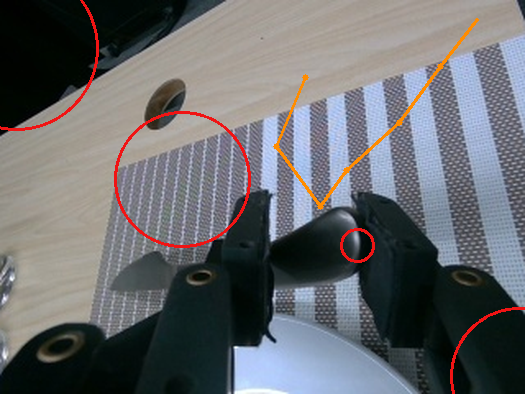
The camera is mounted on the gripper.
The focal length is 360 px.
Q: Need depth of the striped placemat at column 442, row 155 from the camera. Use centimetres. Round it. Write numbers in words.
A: Sixteen centimetres.
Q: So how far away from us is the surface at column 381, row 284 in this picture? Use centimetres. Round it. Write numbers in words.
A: Eight centimetres.
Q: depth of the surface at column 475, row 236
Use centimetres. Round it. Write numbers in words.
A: Fifteen centimetres.
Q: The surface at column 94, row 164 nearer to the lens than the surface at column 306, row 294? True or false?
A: False.
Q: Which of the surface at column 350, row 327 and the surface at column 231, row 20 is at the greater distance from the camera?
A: The surface at column 231, row 20.
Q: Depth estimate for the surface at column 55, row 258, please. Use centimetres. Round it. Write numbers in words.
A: Thirty-three centimetres.
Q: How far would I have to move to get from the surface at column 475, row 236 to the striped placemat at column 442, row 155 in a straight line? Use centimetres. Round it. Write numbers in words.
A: Four centimetres.
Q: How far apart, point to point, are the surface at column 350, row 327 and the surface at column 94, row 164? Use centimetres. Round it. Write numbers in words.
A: Twenty-nine centimetres.
